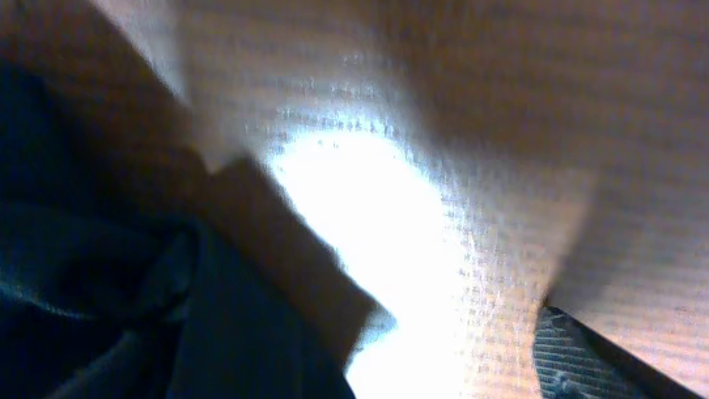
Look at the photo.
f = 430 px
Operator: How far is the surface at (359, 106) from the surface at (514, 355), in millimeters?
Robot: That's roughly 73 mm.
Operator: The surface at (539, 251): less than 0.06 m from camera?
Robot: no
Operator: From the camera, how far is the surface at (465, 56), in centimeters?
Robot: Maybe 6.7 cm.
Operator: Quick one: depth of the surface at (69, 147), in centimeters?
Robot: Close to 8.2 cm.
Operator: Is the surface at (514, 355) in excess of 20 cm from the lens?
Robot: no
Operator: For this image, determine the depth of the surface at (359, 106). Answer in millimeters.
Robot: Its depth is about 74 mm.
